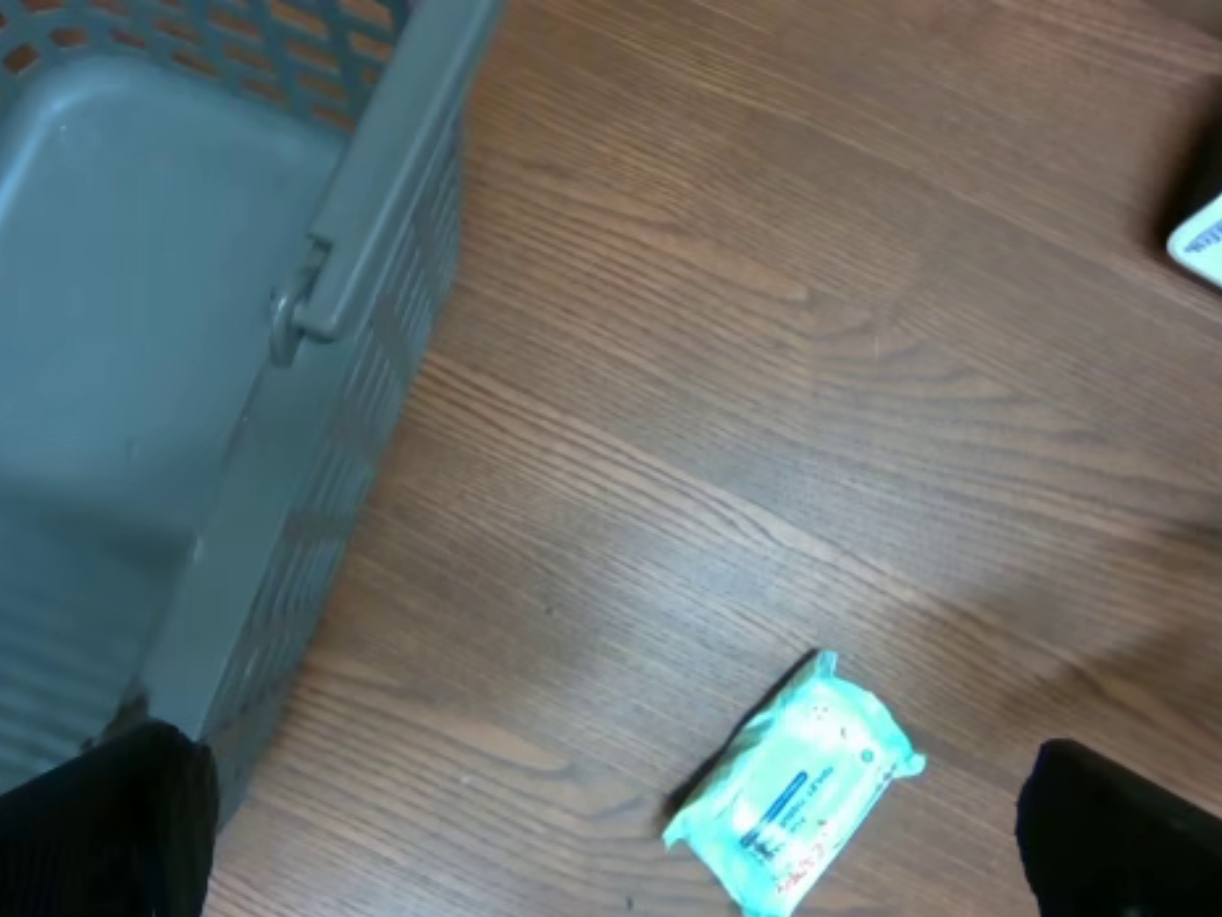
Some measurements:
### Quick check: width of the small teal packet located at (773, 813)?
Somewhere near 2.9 inches.

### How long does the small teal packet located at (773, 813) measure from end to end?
Around 4.6 inches long.

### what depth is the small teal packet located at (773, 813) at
Looks like 16.5 inches.

